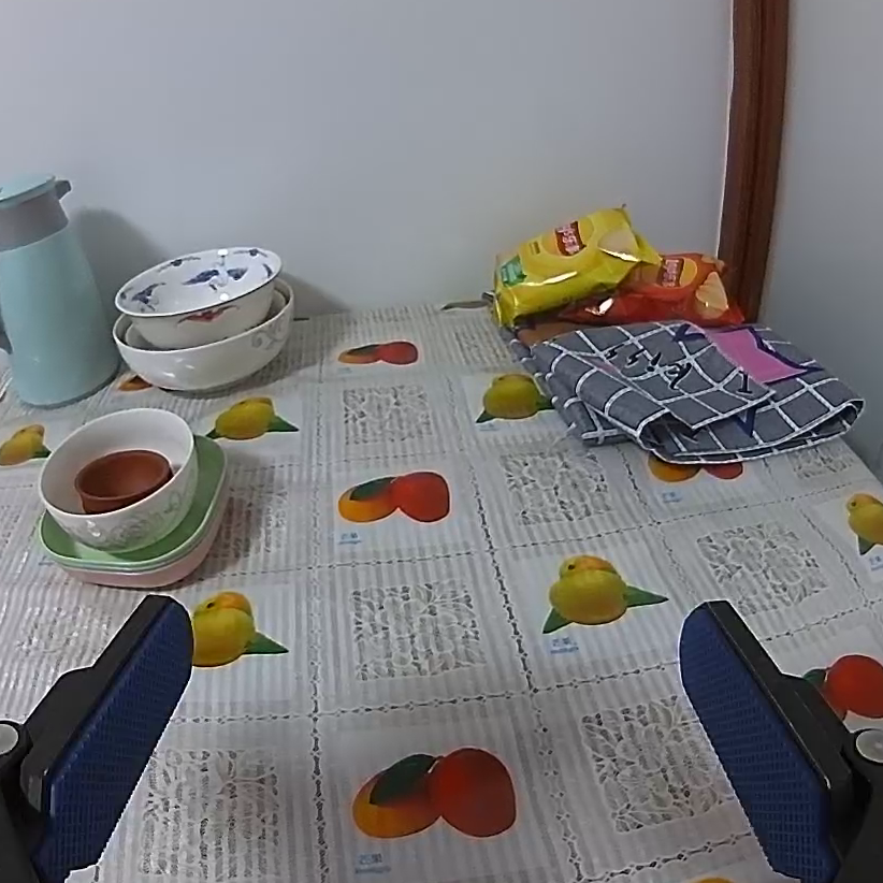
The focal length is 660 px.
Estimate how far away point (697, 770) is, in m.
0.30
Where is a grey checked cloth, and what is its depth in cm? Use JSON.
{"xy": [701, 378], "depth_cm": 57.1}
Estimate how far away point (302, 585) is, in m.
0.43
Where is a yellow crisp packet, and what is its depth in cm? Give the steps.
Position in the image: (582, 257)
Opposite edges: (496, 295), (639, 234)
Size in pixels = sqrt((639 - 496)^2 + (295 - 234)^2) = 155 px
Real size: about 16.5 cm
Depth = focal length * real size / size in pixels = 660 * 16.5 / 155 = 70.3 cm
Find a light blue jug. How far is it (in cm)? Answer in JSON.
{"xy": [51, 320], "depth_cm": 59.3}
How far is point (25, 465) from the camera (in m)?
0.54
